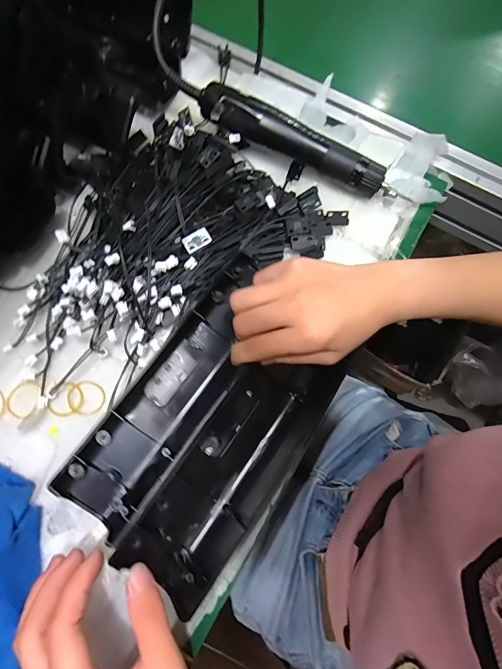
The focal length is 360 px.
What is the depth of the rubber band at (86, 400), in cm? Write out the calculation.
Edge pixels: (67, 397), (106, 397)
Actual size ≈ 3.3 cm
Apparent size = 106 - 67 = 39 px
Depth = focal length · actual size / apparent size = 360 · 3.3 / 39 = 30.5 cm
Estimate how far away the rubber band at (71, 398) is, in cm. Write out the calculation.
Edge pixels: (53, 414), (81, 388)
Actual size ≈ 3.3 cm
Apparent size = √((81 - 53)² + (414 - 388)²) = 38 px
Depth = focal length · actual size / apparent size = 360 · 3.3 / 38 = 31.3 cm
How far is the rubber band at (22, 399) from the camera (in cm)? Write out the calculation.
Edge pixels: (36, 382), (10, 415)
Actual size ≈ 3.5 cm
Apparent size = √((36 - 10)² + (415 - 382)²) = 42 px
Depth = focal length · actual size / apparent size = 360 · 3.5 / 42 = 30.0 cm
